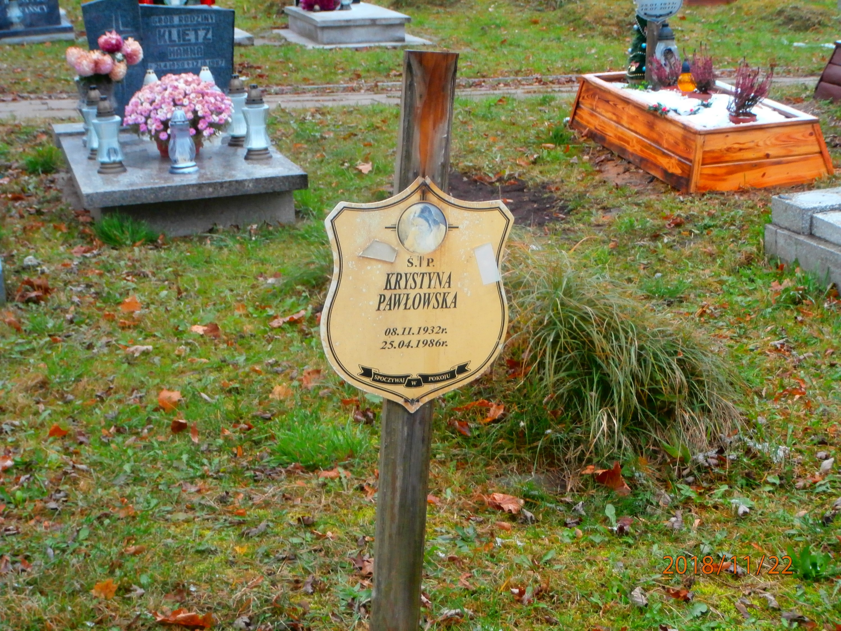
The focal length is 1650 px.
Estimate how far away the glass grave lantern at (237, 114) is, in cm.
734.6
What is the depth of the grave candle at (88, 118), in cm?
719.1
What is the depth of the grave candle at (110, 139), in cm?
686.9
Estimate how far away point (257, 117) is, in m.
6.94
